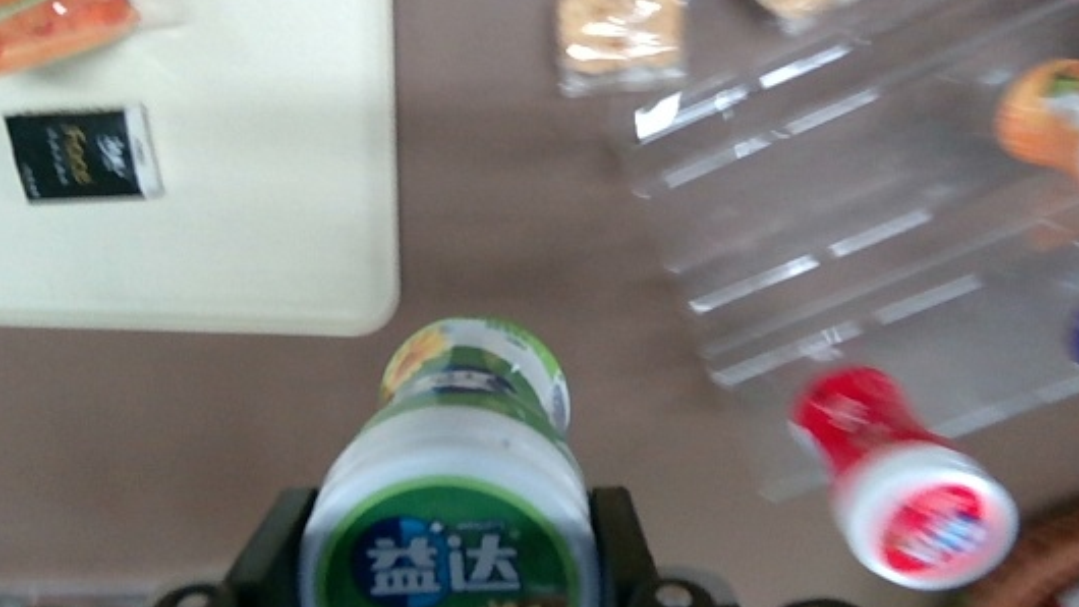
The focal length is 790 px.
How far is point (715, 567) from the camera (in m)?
0.59
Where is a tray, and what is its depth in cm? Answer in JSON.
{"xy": [288, 125], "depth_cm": 47.4}
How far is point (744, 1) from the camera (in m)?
0.44
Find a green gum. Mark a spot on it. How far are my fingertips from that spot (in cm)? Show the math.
Where the fingertips would meet: at (460, 517), depth: about 15.5 cm
Green gum: at (444, 563), depth: about 13.2 cm
Forward = object depth - fingertip depth = 13.2 - 15.5 = -2.3 cm
Right of the fingertips: about -0.1 cm
Down from the fingertips: about 0.0 cm
Distance = sqrt(forward^2 + right^2 + down^2) = sqrt((-2.3)^2 + (-0.1)^2 + 0.0^2) = 2.3 cm
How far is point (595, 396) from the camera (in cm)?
53.7
